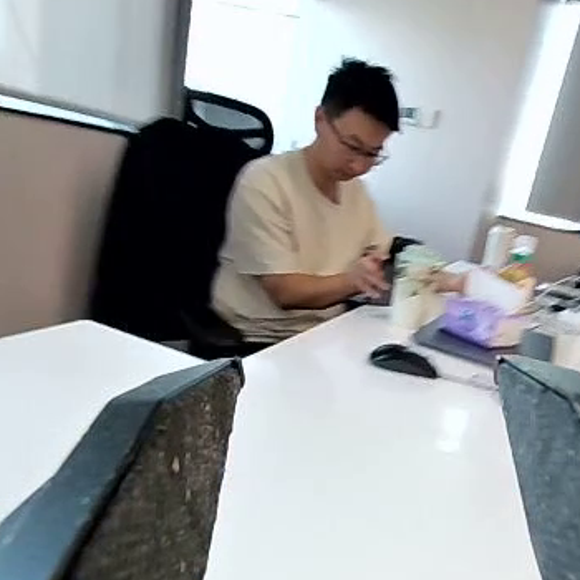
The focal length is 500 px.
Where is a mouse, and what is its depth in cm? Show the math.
Pixel: (393, 357)
Edge pixels: (371, 351), (435, 367)
Apparent size = √((435 - 371)² + (367 - 351)²) = 66 px
True size ≈ 9.6 cm
Distance = focal length · true size / apparent size = 500 · 9.6 / 66 = 72.7 cm
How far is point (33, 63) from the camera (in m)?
1.259
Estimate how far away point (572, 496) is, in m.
0.069
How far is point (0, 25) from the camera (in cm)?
116.0
